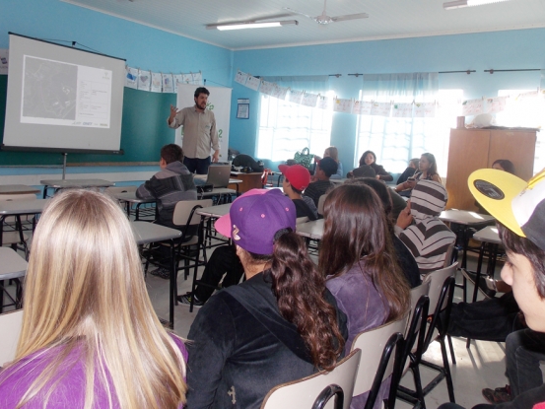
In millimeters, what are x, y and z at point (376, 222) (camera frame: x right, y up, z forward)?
(387, -66, 1683)

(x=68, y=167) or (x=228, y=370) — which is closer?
(x=228, y=370)

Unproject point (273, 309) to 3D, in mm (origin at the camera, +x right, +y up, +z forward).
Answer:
(3, -263, 1141)

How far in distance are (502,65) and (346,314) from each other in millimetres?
6131

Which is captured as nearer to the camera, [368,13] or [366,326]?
[366,326]

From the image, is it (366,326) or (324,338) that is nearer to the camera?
(324,338)

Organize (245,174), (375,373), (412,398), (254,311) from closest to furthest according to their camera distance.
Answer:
(254,311)
(375,373)
(412,398)
(245,174)

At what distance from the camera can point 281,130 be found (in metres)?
8.59

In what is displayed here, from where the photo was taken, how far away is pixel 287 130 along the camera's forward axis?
8.52m

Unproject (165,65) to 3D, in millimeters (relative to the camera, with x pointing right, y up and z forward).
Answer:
(-1777, 2304, 7662)

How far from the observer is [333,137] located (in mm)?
7943

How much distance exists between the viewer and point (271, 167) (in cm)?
872

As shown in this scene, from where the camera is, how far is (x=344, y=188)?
69.0 inches

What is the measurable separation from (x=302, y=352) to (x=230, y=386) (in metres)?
0.21

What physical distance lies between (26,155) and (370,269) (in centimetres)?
567

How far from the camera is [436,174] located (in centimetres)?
570

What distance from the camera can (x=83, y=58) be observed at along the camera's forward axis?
593cm

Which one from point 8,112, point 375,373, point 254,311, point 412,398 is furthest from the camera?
point 8,112

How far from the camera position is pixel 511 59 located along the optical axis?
6217 mm

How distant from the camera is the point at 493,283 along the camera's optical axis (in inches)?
104

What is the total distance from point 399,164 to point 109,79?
445 centimetres

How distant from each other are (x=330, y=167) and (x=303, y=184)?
0.94 metres

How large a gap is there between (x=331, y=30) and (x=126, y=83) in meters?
3.25
